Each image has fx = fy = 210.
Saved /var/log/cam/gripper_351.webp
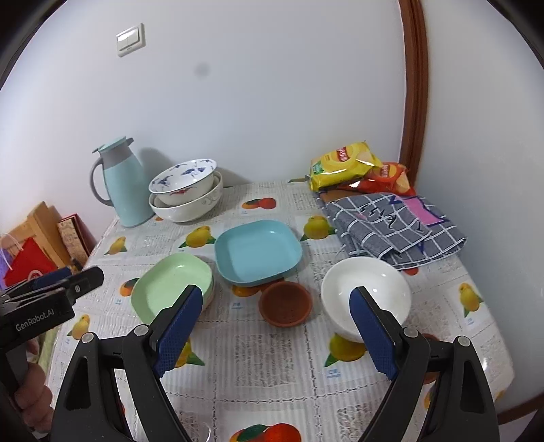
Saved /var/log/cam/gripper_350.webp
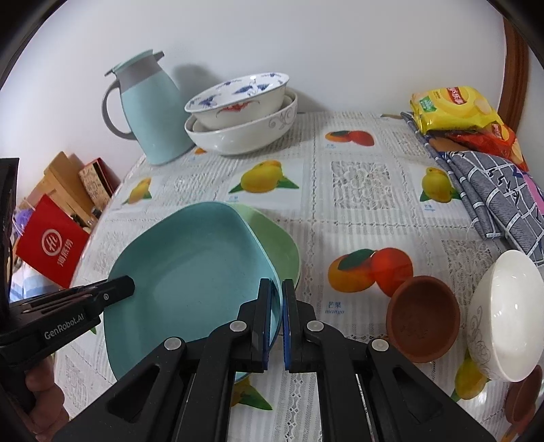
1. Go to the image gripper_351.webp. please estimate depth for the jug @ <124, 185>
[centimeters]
Around 41.9 cm
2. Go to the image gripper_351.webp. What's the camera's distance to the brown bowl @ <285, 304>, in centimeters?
Around 28.3 cm
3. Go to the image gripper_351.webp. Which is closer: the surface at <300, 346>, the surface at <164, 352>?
The surface at <164, 352>
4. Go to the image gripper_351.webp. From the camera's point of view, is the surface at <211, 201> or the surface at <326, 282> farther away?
The surface at <211, 201>
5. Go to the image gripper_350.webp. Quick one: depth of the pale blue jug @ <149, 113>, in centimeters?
Around 28.2 cm
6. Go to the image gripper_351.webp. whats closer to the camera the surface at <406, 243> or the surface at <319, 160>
The surface at <406, 243>
